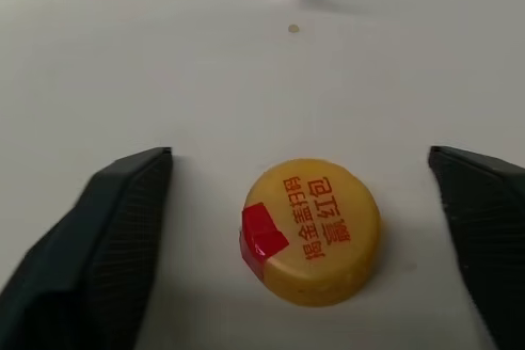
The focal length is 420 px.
Q1. I'd like to know the width of the yellow-orange cap at [313, 231].
A. 0.007 m B. 0.015 m C. 0.029 m
A1. C. 0.029 m

Q2. What's the camera depth reading for the yellow-orange cap at [313, 231]?
A. 0.255 m B. 0.087 m C. 0.149 m D. 0.051 m
A2. B. 0.087 m

